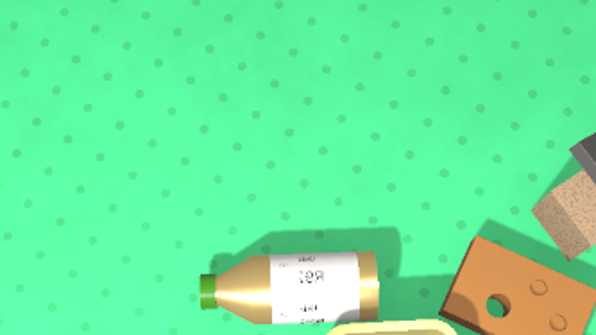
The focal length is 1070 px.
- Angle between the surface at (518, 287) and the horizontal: 0°
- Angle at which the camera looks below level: 75°
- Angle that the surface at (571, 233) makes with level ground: 89°
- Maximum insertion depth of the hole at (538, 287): 4 mm
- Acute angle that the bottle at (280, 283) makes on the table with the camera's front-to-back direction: 83°
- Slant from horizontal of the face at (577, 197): 0°
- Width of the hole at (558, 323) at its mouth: 14 mm
